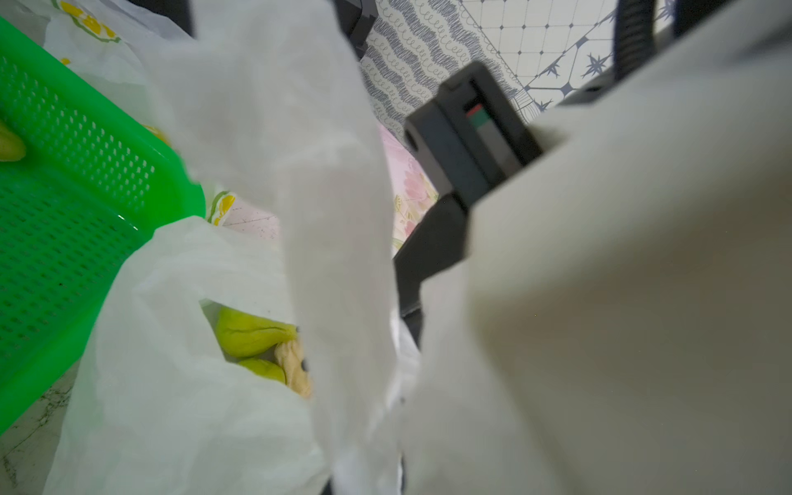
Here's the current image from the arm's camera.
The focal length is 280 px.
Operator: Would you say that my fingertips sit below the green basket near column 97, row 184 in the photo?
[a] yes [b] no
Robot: [a] yes
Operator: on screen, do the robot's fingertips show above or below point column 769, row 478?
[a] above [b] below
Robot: [a] above
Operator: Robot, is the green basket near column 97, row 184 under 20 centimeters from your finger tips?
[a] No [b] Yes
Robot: [a] No
